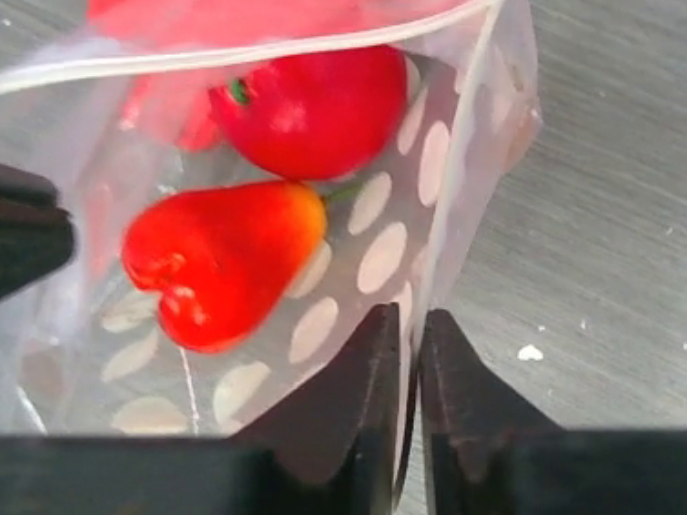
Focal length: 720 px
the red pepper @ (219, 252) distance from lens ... 26 cm.
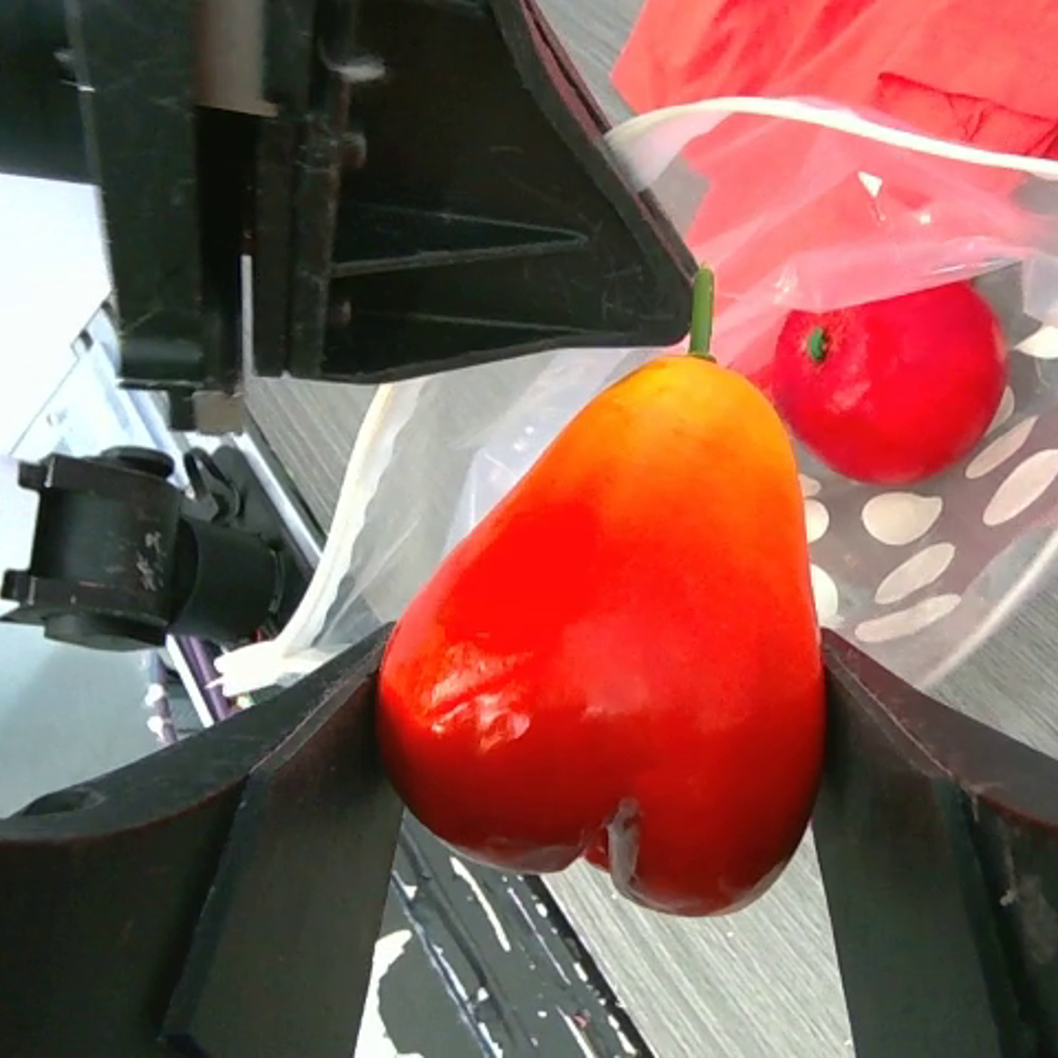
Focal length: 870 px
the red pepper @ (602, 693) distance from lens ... 10 cm.
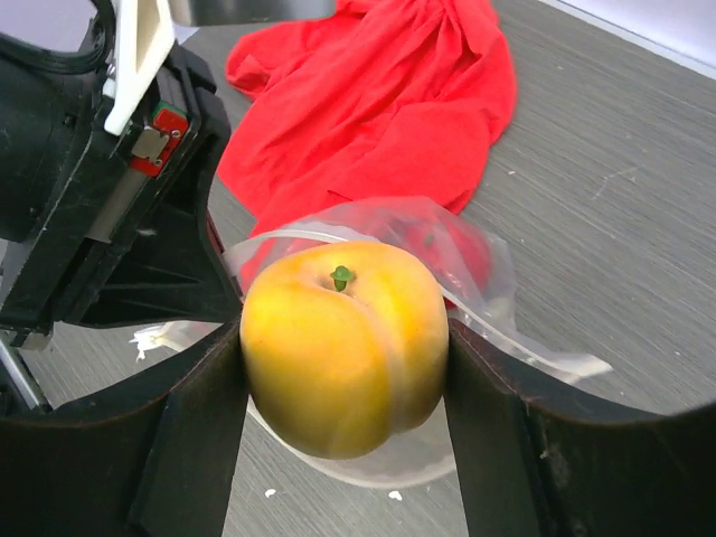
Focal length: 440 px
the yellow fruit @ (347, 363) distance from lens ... 11 cm.
